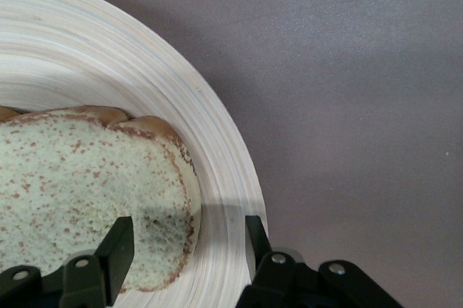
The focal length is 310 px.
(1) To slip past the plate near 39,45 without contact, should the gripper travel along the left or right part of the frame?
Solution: right
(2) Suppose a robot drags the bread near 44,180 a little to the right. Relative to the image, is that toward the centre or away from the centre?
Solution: toward the centre
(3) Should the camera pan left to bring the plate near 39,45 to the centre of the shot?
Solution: yes
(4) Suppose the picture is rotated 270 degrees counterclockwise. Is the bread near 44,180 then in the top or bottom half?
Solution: top
